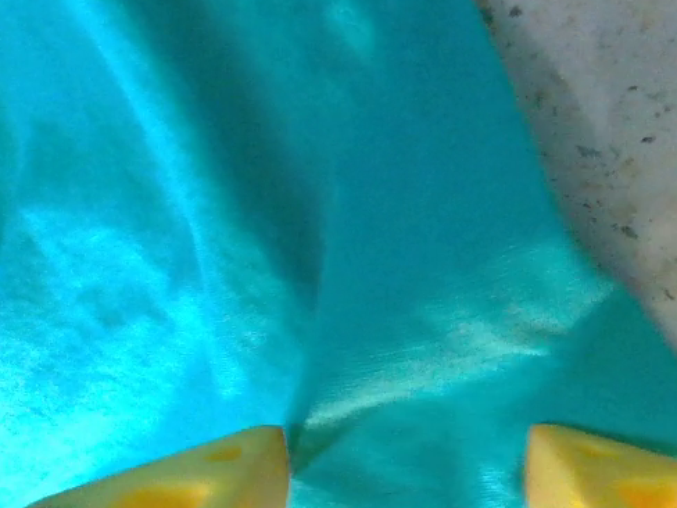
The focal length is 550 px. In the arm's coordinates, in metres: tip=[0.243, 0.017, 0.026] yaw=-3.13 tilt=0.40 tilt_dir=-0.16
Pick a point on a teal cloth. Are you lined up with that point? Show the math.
Teal cloth: at (250, 196)
Spot straight below the gripper: (419, 431)
Error right in the picture ≈ -0.034 m
Error up in the picture ≈ 0.040 m
Picture right, in the arm's axes = (cos(yaw), sin(yaw)) = (cos(-3.13), sin(-3.13)) = (-1.000, -0.012)
Picture up, in the arm's axes = (-sin(yaw), cos(yaw)) = (0.012, -1.000)
Move = error right × picture right + error up × picture up = -0.034 × (-1.000, -0.012) + 0.040 × (0.012, -1.000) = (0.034, -0.040) m
New position = tip + move = (0.243, 0.017) + (0.034, -0.040) = (0.277, -0.023) m
Length of the move = √(0.034² + (-0.040)²) = 0.052 m
Lined up (within 0.02 m)? 0.052 ≥ 0.02, so no
